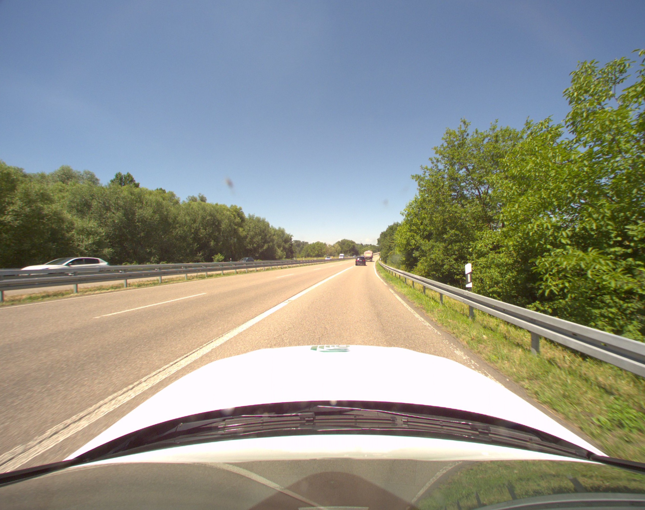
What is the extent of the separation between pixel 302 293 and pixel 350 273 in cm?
1267

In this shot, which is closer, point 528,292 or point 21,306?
point 528,292

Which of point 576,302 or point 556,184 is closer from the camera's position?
point 576,302

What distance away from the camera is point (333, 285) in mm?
12881

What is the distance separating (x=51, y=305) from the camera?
7.23 m

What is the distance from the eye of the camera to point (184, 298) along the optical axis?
837 centimetres

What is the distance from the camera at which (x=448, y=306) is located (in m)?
6.64

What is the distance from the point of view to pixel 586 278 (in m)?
3.83

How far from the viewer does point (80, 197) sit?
101 feet

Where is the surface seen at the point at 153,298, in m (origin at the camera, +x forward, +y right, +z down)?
(8.31, -5.97, 1.54)

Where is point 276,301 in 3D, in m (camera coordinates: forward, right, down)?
(7.99, -1.68, 1.56)

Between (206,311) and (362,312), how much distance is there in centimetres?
418

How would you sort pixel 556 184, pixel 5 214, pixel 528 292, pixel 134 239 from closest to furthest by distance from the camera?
pixel 556 184, pixel 528 292, pixel 5 214, pixel 134 239

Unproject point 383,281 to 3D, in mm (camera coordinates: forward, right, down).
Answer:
(14891, 3492, 1715)

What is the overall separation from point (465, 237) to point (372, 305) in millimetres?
5941

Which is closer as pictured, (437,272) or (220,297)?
(220,297)

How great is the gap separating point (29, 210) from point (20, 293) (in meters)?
16.5

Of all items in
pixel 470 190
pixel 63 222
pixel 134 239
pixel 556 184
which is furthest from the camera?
pixel 134 239

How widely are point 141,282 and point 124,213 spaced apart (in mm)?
24190

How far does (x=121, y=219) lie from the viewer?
29891 mm

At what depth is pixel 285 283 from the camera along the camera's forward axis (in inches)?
526

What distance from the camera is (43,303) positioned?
745cm

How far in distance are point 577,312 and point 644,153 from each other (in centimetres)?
310
